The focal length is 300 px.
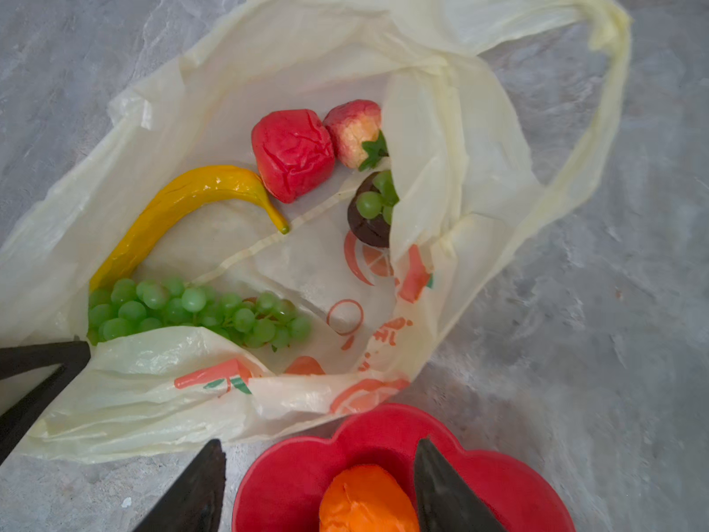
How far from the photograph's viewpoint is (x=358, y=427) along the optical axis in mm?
206

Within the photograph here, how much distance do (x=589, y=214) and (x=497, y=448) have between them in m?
0.212

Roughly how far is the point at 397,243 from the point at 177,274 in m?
0.214

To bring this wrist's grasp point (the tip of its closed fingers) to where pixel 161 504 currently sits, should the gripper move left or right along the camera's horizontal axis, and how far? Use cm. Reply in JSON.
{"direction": "left", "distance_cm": 3.0}

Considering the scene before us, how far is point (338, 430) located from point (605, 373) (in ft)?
0.741

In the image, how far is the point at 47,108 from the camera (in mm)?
324

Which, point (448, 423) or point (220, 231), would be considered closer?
point (448, 423)

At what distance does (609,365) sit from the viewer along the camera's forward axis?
10.57 inches

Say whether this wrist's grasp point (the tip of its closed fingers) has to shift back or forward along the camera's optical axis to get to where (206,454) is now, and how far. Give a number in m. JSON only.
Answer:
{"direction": "back", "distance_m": 0.020}

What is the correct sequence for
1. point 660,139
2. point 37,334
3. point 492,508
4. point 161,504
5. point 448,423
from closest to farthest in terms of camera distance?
1. point 161,504
2. point 37,334
3. point 492,508
4. point 448,423
5. point 660,139

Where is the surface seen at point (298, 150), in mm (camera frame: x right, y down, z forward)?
(-49, -90, 252)

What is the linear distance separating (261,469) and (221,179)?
22.9 cm

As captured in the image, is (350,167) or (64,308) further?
(350,167)

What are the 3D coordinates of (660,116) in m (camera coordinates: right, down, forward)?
(0.290, -0.133, 0.330)

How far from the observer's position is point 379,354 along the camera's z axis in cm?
20.2

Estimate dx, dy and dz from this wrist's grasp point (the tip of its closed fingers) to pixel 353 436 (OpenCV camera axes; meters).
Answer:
(0.009, 0.058, 0.116)

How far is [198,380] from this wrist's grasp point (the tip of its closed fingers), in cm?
13.2

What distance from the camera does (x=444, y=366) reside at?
0.262m

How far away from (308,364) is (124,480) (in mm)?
183

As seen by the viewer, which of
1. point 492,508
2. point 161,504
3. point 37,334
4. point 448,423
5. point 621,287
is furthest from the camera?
point 621,287

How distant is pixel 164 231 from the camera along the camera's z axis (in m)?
0.279

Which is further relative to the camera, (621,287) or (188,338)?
(621,287)

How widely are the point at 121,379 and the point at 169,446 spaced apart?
53 mm

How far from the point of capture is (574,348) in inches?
10.66

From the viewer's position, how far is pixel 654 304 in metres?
0.283

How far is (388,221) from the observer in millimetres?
242

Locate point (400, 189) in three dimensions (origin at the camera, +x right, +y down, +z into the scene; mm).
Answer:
(31, -49, 215)
